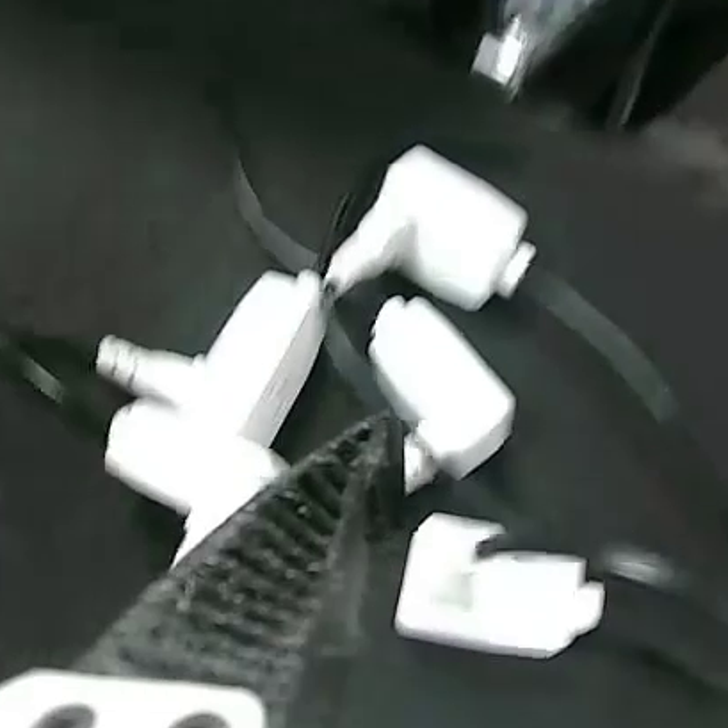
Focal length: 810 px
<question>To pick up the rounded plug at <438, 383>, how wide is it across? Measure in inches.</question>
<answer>Approx. 1.3 inches</answer>
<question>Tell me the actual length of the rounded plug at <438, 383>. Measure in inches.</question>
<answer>Approx. 2.3 inches</answer>
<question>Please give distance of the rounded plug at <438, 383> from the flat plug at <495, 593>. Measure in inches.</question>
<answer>Approx. 2.5 inches</answer>
